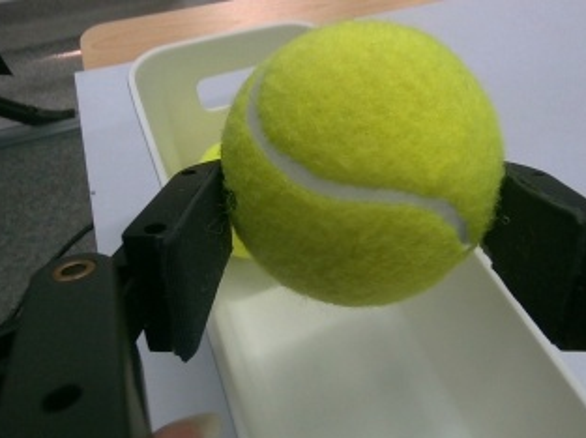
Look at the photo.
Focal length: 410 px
[request] How far back from the lens is the tennis ball at (362, 143)?
[reply] 65 millimeters.
[request] I'm wondering whether the tennis ball at (362, 143) is less wide than 91 millimeters. Reply YES or NO.
[reply] YES.
